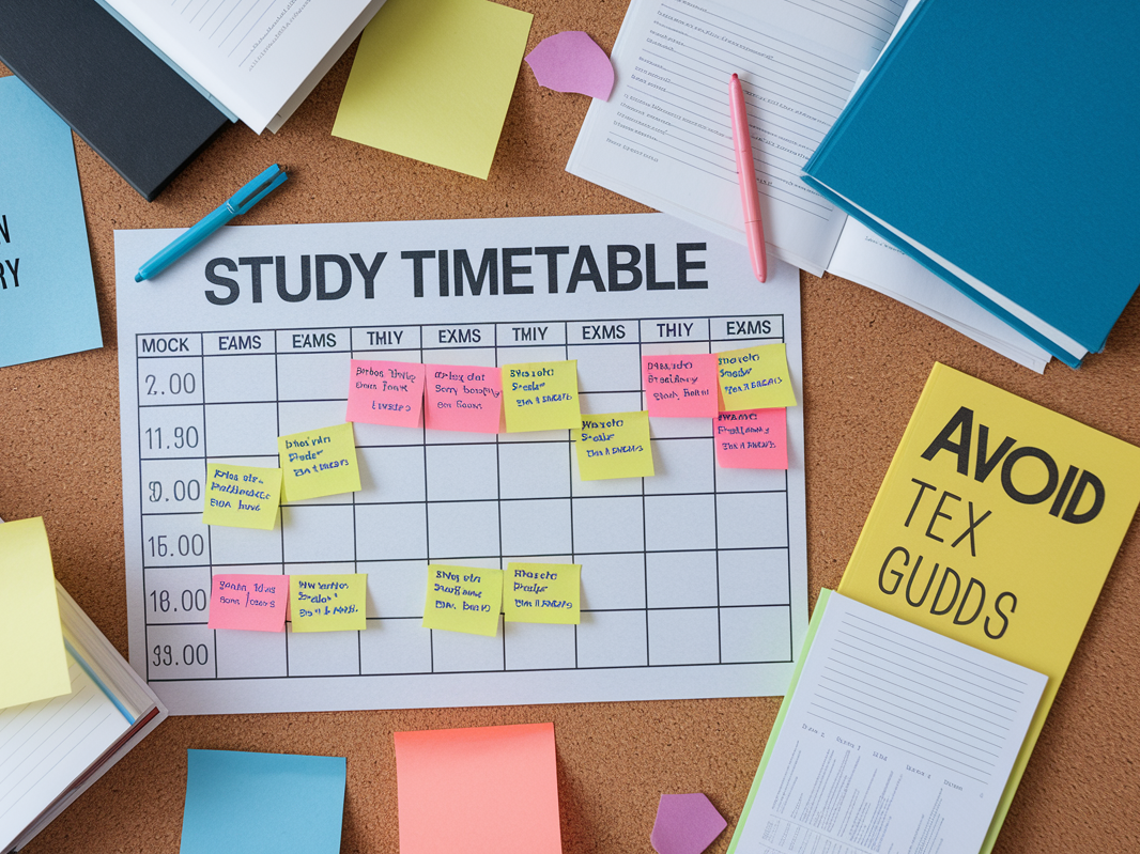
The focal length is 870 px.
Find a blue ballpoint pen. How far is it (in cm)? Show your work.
Pixel: (215, 221)
Edge pixels: (134, 280), (283, 170)
Size in the image = sqrt((283 - 134)**2 + (280 - 170)**2) = 185 px
True size ~ 8.7 cm
Distance = focal length * true size / size in the image = 870 * 8.7 / 185 = 40.9 cm
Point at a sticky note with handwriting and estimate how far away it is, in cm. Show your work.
Pixel: (754, 378)
Edge pixels: (719, 381), (788, 375)
Size in the image = sqrt((788 - 719)**2 + (381 - 375)**2) = 69 px
True size ~ 3.4 cm
Distance = focal length * true size / size in the image = 870 * 3.4 / 69 = 42.9 cm
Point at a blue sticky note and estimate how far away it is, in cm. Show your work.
Pixel: (262, 804)
Edge pixels: (186, 804), (342, 803)
Size in the image = sqrt((342 - 186)**2 + (804 - 803)**2) = 156 px
True size ~ 7.4 cm
Distance = focal length * true size / size in the image = 870 * 7.4 / 156 = 41.3 cm
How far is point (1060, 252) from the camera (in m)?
0.391
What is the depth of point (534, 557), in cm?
41.9
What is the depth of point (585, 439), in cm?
41.8
